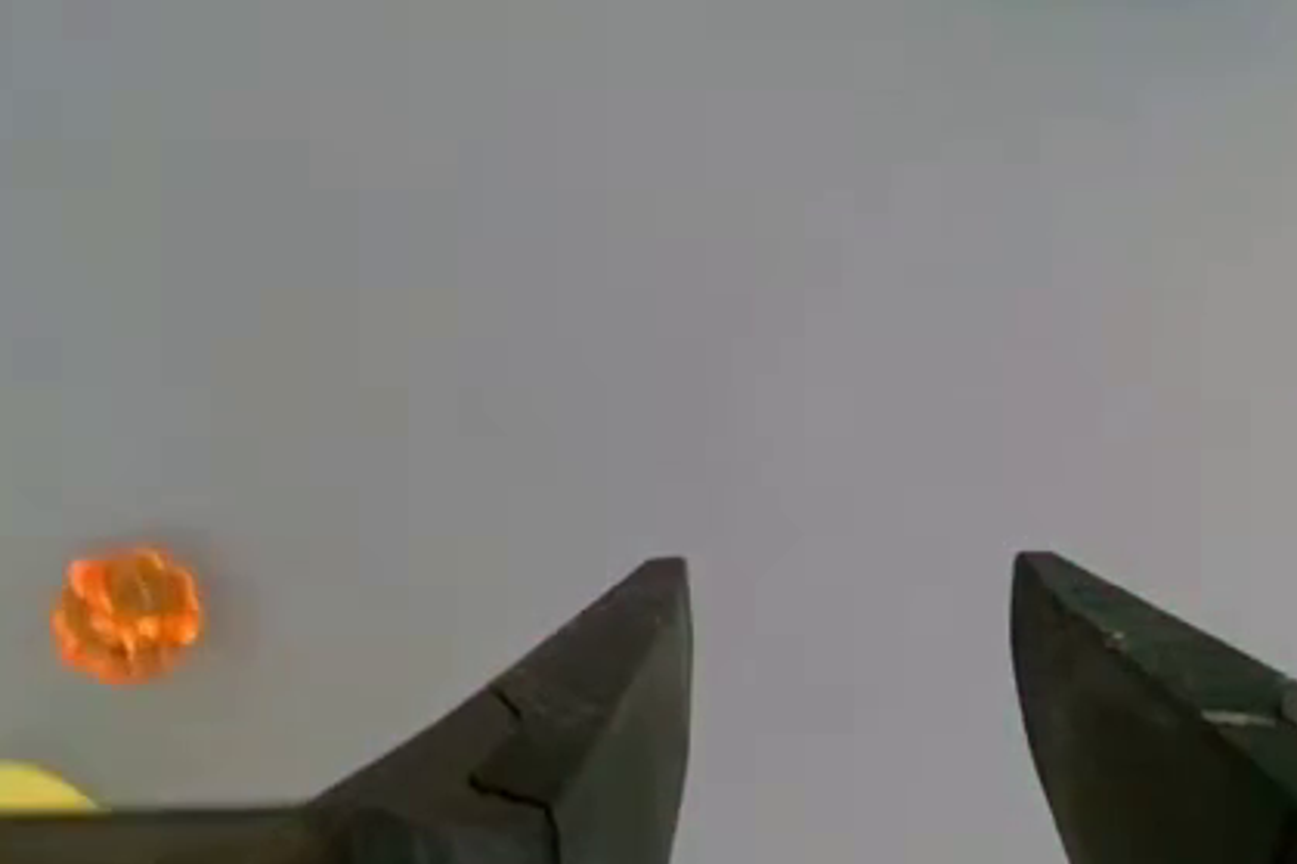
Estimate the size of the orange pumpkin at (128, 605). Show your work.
Real size ~ 2.4 cm
Endpoints: (128, 549), (128, 682)
Apparent size = 682 - 549 = 133 px
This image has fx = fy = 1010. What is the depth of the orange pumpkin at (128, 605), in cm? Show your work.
Distance = focal length * real size / apparent size = 1010 * 2.4 / 133 = 18.2 cm
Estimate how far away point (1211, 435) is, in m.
0.239
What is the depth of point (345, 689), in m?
0.197
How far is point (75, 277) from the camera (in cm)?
17.1
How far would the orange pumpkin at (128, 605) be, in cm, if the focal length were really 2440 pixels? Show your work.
Distance = focal length * real size / apparent size = 2440 * 2.4 / 133 = 44.0 cm
